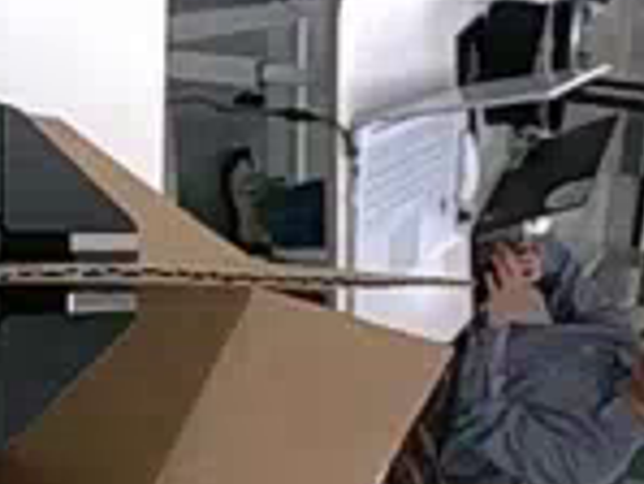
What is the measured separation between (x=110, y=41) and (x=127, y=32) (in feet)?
0.04

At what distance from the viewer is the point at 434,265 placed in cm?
142.6

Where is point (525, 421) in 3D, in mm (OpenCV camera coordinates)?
(414, 366, 1858)

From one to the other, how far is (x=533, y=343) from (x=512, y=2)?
78.8 centimetres

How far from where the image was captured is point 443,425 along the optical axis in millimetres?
1918

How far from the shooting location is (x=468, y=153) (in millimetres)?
1481

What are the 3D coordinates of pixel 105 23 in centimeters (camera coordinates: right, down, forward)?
(-10.9, -11.5, 52.7)

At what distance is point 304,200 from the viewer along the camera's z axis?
218.4 cm

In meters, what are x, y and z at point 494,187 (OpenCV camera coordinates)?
(0.315, -0.098, 1.673)

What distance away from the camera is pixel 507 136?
5.566ft

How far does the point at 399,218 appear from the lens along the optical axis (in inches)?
49.47

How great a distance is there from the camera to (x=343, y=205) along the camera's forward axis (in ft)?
3.55

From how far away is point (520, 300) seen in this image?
5.627 feet

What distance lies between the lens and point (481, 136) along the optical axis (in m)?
1.54

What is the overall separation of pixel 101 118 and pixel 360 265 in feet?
2.11
